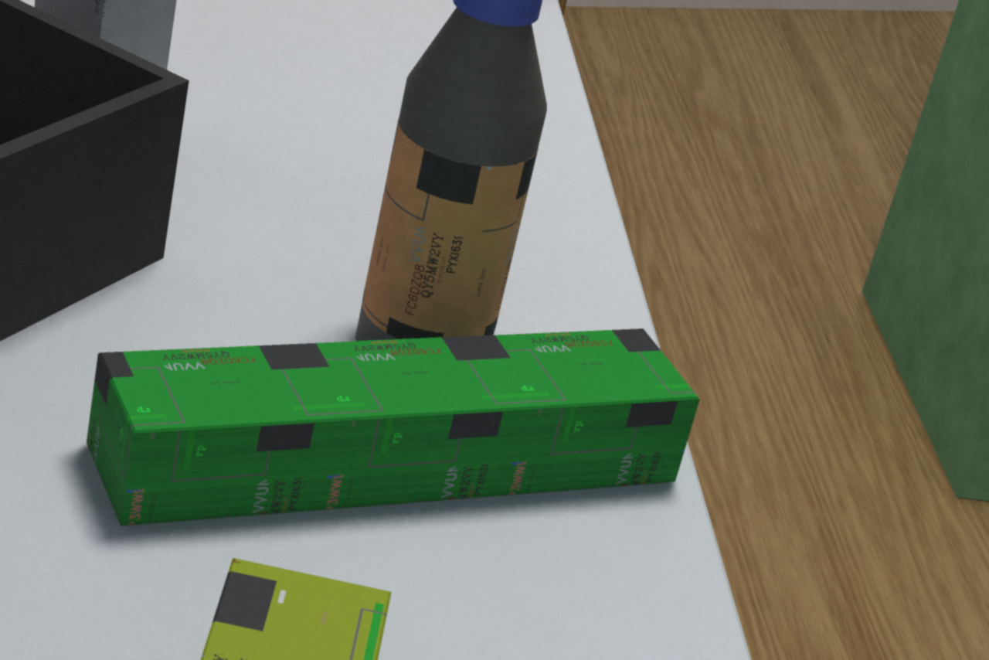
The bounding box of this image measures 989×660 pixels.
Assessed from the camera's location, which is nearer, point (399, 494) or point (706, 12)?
point (399, 494)

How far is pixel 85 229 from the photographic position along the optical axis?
0.78m

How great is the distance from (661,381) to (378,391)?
4.10 inches

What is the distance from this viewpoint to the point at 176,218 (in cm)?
85.9

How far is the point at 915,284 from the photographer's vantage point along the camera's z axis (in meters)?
2.78

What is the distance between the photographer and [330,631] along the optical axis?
1.962 feet

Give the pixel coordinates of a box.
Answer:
(382, 422)

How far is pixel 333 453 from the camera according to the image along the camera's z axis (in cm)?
70.2

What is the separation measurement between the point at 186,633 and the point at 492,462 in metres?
0.13

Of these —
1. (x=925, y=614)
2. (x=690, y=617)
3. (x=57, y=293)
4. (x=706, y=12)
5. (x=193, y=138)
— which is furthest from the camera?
(x=706, y=12)

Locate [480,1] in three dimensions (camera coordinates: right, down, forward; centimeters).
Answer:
(-0.5, -11.0, 72.9)

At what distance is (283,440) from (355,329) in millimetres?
130

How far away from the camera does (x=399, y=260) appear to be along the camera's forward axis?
0.77 m

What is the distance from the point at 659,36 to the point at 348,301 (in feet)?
9.32

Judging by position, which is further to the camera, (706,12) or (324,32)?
(706,12)

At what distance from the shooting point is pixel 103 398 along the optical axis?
0.70 meters

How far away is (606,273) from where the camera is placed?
892 millimetres

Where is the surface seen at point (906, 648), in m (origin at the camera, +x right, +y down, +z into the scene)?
(0.434, 0.335, 2.302)
